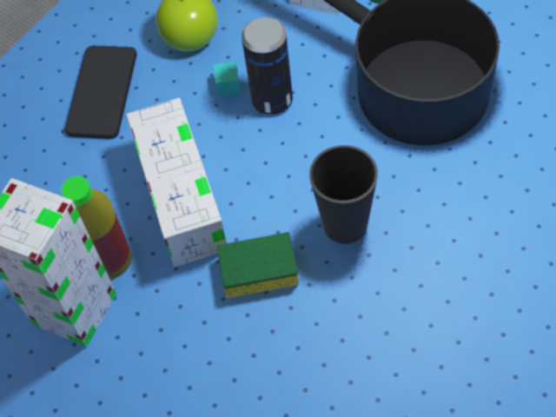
A straight line from the phone at (x=101, y=92) to the pot at (x=423, y=67) would be 0.4 metres long.
The camera is separated from the sponge at (x=257, y=265) by 1.2 metres.
A string stretched from the block at (x=227, y=79) to the sponge at (x=257, y=265) would measure 0.3 metres.
In this image, the depth of the phone at (x=101, y=92) is roughly 1.4 metres.
The surface at (x=273, y=92) and the surface at (x=26, y=215) differ in depth, and the closer of them is the surface at (x=26, y=215).
